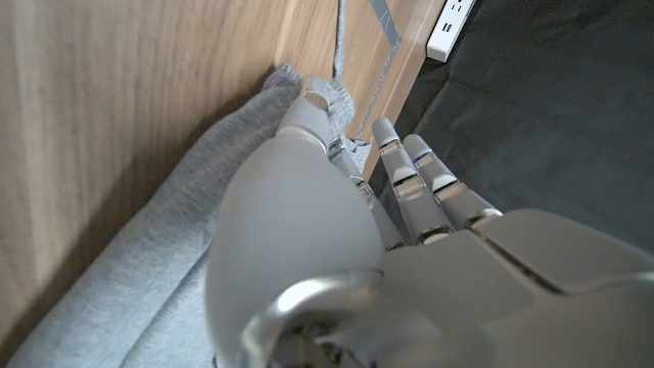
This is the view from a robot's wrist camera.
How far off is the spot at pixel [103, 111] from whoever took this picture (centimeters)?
The camera is 8.9cm from the spot at pixel [103, 111].
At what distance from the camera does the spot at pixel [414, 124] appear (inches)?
It's about 22.7in away.
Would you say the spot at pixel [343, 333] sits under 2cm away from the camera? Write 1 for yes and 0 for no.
0
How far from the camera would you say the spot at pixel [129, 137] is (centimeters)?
It's about 10.0cm away.
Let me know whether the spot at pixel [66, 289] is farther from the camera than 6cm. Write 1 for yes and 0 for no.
1
